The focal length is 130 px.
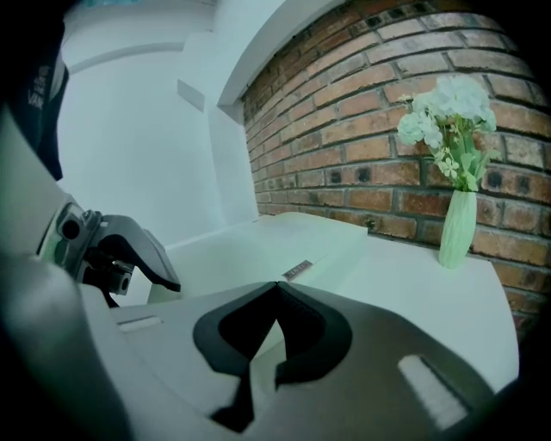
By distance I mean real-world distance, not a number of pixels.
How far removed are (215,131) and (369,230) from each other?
81.2cm

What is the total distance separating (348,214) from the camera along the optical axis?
0.33 m

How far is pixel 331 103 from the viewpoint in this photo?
0.27 m

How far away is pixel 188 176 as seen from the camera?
0.64 meters

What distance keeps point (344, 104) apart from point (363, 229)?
0.999 ft

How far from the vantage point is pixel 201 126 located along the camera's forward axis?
62.0cm

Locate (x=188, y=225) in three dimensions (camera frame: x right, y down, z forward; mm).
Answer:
(-506, 37, 654)

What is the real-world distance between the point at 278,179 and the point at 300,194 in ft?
0.45

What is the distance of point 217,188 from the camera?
2.123ft

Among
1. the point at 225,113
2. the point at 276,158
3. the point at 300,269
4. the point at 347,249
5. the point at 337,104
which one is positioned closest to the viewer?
the point at 300,269

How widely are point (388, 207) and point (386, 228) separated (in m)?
0.05

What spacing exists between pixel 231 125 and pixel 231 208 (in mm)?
479

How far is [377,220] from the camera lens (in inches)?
10.47

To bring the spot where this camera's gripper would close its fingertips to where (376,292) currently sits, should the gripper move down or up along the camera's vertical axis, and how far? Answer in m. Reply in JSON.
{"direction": "down", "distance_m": 0.051}

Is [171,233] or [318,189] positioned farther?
[171,233]

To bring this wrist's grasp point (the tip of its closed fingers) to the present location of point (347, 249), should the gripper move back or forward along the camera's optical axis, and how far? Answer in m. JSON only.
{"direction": "forward", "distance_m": 0.058}

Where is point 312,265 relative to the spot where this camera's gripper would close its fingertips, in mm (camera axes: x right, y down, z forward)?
(48, 1, 36)

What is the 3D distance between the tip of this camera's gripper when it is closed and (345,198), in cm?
30.6

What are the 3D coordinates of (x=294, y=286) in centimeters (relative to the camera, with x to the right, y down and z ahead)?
(1.3, 4.9, 8.7)

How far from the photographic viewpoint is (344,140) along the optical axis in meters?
0.28

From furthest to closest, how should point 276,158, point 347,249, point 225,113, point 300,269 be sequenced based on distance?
point 225,113 → point 276,158 → point 347,249 → point 300,269

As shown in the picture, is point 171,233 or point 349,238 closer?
point 349,238

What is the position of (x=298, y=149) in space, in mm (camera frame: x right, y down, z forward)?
(70, -233, 404)

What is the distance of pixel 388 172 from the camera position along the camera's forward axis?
21.9cm

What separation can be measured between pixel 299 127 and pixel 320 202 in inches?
10.12

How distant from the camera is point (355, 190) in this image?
0.963ft

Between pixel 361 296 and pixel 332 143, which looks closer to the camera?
pixel 361 296
